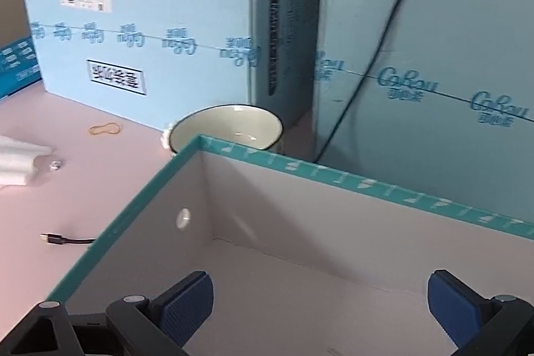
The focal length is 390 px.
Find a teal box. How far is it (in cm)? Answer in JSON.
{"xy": [156, 21], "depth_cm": 38.4}
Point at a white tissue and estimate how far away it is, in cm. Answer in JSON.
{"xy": [1, 161], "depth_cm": 38.8}
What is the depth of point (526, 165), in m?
0.337
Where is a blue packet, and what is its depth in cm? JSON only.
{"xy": [12, 66], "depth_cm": 56.4}
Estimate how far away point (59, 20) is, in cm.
45.0
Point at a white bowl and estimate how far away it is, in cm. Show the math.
Pixel: (252, 126)
Edge pixels: (167, 129), (282, 126)
Apparent size = √((282 − 167)² + (129 − 126)²) = 115 px
True size ≈ 11.3 cm
Distance = focal length × true size ÷ apparent size = 390 × 11.3 ÷ 115 = 38.3 cm
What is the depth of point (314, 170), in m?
0.272
